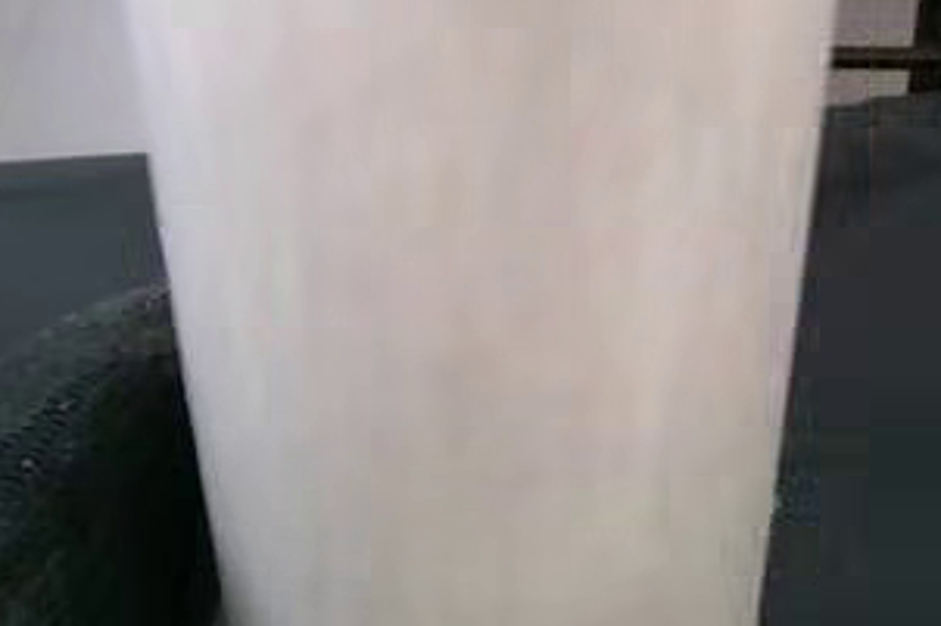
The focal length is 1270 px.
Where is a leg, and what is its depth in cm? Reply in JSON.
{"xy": [512, 213], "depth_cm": 5.5}
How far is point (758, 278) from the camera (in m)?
0.062
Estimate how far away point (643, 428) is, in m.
0.061
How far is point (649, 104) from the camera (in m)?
0.054
